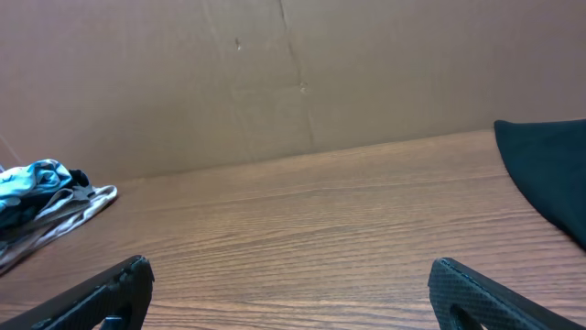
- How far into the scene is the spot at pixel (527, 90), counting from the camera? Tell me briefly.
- Roughly 52.9 cm from the viewpoint.
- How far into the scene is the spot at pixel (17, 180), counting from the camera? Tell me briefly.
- Roughly 52.3 cm from the viewpoint.
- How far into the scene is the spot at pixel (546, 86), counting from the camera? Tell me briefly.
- Roughly 52.1 cm from the viewpoint.
